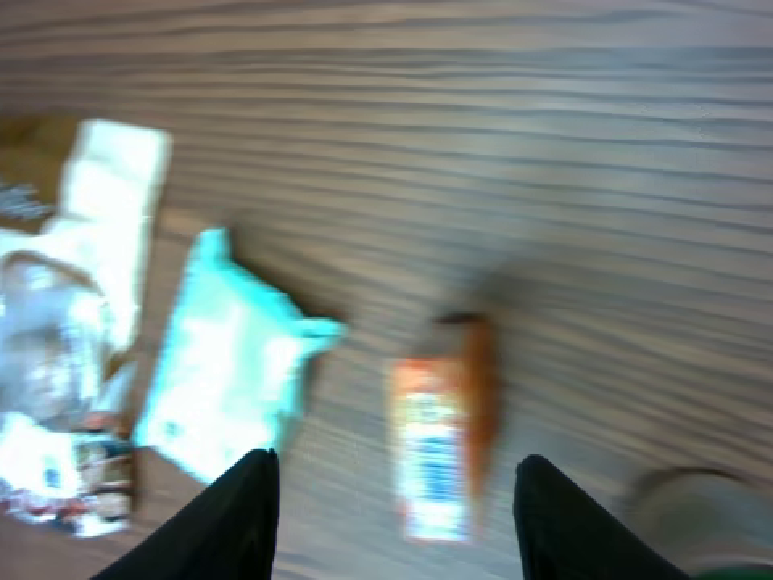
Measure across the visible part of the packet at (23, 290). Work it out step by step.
Actual size ≈ 22.0 cm
Opposite edges: (0, 505), (43, 115)
Size in the image = √((43 − 0)² + (505 − 115)²) = 392 px
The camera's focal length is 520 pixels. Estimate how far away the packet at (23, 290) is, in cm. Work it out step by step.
Depth = focal length × actual size / size in the image = 520 × 22.0 / 392 = 29.2 cm
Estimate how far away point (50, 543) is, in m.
0.332
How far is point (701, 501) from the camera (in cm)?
19.7
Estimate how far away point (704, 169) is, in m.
0.195
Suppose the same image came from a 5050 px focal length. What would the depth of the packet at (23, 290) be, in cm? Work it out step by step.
Depth = focal length × actual size / size in the image = 5050 × 22.0 / 392 = 283.4 cm
